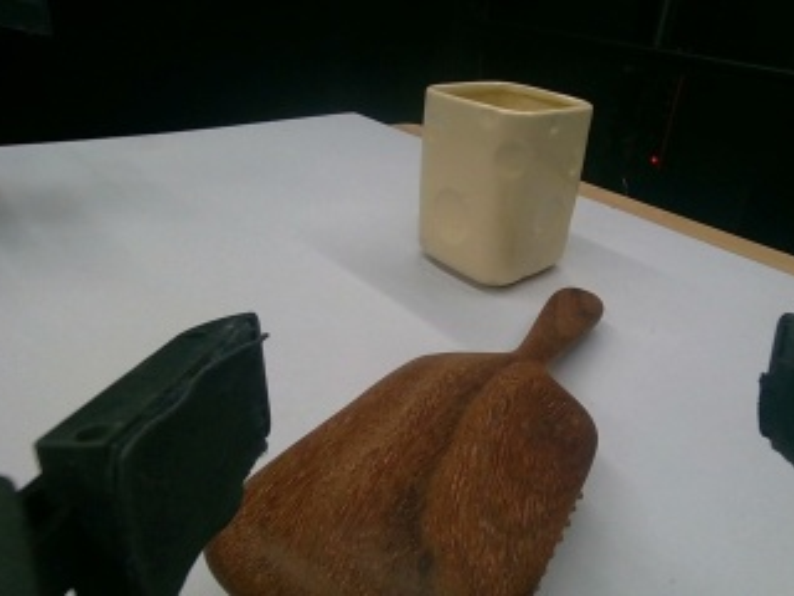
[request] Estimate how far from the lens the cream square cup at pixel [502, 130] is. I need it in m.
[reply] 0.284 m, roughly.
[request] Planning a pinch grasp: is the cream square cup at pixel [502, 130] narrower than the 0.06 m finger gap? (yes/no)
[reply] no
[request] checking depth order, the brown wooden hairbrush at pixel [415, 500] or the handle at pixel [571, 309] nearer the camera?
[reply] The brown wooden hairbrush sits closer.
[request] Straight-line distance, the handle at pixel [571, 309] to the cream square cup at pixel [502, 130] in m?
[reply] approx 0.101 m
